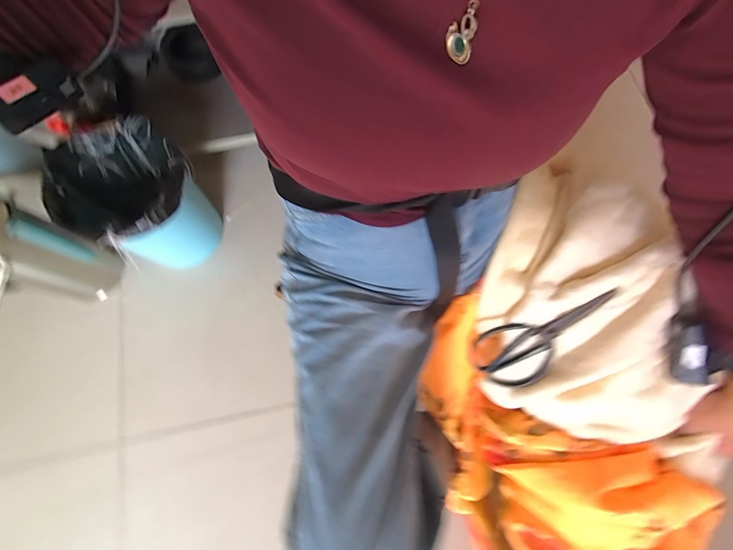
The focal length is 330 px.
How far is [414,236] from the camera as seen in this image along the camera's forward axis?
345 millimetres

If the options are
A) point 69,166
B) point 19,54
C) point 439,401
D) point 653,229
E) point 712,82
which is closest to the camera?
point 712,82

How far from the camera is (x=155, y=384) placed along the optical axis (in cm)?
78.9

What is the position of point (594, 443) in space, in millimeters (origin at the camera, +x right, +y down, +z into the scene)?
(303, 225, 433)

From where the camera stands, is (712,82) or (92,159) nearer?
(712,82)

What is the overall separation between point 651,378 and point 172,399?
91.2 centimetres

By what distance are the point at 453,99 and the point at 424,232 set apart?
15.8cm

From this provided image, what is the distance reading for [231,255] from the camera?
2.845ft

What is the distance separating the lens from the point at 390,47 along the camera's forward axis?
0.180m

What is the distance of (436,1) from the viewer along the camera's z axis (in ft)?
0.548

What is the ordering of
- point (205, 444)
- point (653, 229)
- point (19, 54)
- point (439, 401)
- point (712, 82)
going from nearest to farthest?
point (712, 82)
point (19, 54)
point (653, 229)
point (439, 401)
point (205, 444)

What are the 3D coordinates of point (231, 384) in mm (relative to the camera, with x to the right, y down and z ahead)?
(-328, 266, 793)

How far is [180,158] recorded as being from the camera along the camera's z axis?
64.9 cm

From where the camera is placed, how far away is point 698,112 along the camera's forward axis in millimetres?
222

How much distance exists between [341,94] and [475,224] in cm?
22.6

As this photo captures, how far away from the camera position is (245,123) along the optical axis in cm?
78.5

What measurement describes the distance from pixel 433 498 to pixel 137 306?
0.768 m

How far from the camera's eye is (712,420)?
1.193 ft

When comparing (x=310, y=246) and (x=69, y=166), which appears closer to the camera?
(x=310, y=246)

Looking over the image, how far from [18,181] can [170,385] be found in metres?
0.681

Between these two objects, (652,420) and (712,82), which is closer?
(712,82)

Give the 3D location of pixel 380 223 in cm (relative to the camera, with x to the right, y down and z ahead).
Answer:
(1.5, -5.5, 34.2)

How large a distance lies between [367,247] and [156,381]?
72.7cm
